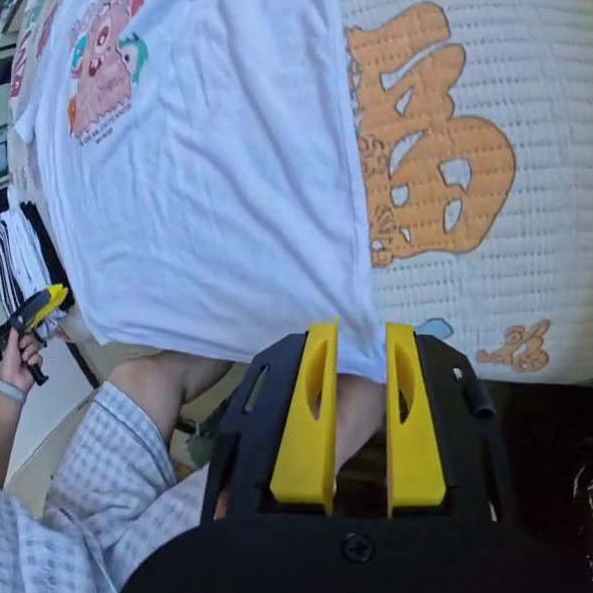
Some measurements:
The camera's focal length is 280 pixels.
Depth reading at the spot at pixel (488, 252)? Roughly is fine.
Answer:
Around 16 cm.
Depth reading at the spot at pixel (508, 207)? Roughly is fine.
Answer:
Around 14 cm.
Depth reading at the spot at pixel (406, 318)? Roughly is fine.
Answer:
Around 21 cm.
